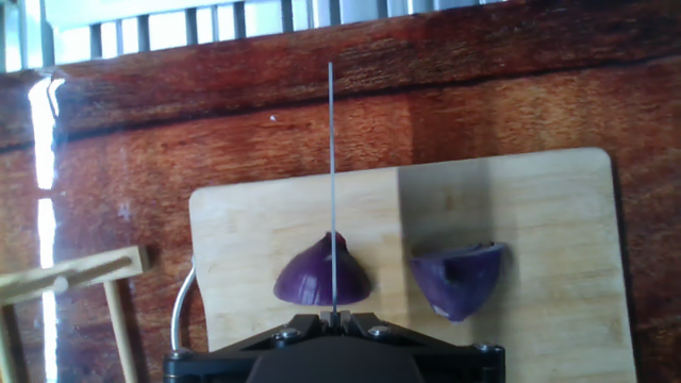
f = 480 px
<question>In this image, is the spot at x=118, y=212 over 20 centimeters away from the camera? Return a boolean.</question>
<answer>True</answer>
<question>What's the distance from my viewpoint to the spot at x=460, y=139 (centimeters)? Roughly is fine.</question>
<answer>Approx. 40 centimeters</answer>
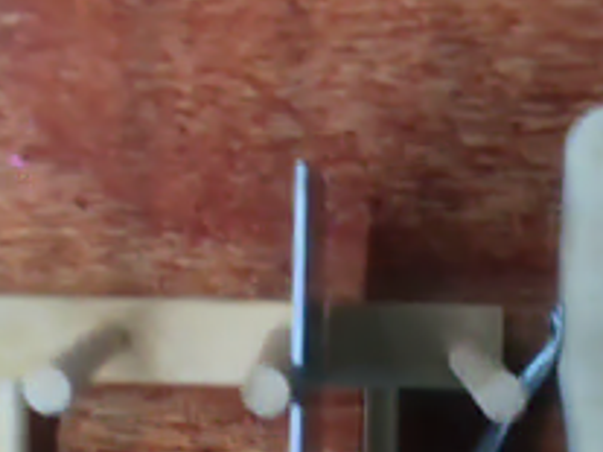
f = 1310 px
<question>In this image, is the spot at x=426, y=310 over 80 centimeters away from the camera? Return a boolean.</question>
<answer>False</answer>
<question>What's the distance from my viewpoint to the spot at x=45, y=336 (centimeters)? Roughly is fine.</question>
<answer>Approx. 34 centimeters</answer>
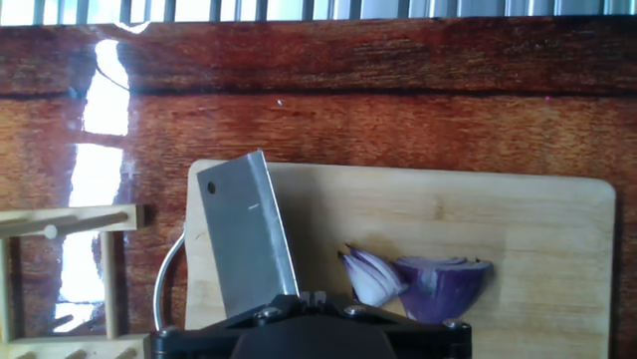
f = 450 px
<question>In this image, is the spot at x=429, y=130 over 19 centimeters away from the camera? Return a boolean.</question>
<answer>True</answer>
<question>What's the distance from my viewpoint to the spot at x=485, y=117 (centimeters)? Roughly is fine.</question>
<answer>Approx. 37 centimeters</answer>
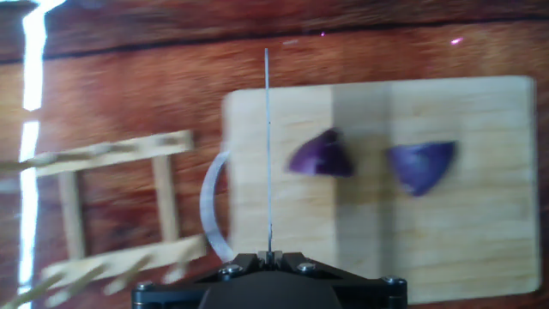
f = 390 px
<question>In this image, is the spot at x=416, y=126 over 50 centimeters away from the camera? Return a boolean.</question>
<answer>False</answer>
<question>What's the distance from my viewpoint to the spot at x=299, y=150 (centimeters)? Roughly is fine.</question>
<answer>Approx. 41 centimeters</answer>
